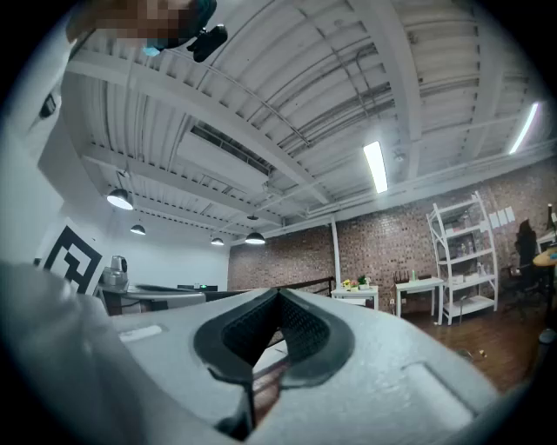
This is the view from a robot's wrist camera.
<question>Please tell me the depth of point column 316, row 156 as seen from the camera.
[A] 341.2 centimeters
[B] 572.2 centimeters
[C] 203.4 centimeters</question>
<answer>C</answer>
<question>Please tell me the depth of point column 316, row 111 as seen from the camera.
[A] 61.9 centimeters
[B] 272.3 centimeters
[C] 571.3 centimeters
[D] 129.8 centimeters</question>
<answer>D</answer>
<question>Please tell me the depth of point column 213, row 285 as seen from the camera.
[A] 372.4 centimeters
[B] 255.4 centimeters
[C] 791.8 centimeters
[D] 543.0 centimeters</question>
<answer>D</answer>
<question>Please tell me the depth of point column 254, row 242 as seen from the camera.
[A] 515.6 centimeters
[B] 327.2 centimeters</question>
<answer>B</answer>
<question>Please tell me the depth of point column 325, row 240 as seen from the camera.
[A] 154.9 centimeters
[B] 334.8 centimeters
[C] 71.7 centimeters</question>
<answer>B</answer>
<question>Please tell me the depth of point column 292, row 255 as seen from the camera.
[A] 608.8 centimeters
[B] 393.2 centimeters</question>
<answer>B</answer>
